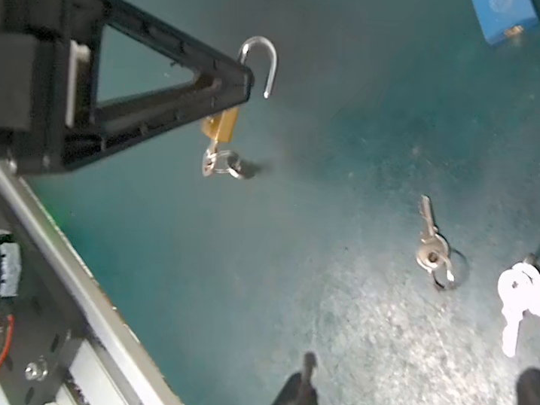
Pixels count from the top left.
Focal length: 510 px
the spot at pixel (524, 97) distance from viewpoint (cm): 19.7
the spot at pixel (510, 92) depth value (cm): 20.1
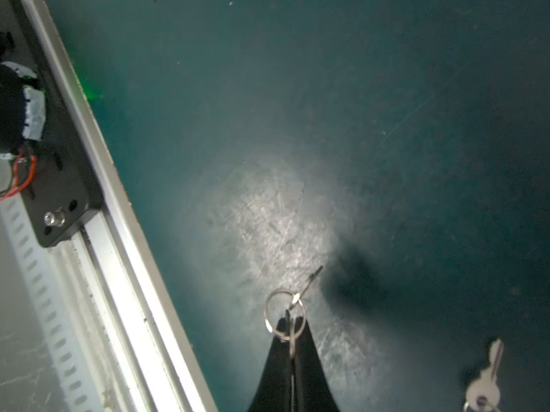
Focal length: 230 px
the spot at pixel (274, 35) distance from viewpoint (cm): 12.7
the spot at pixel (298, 257) depth value (cm): 12.8
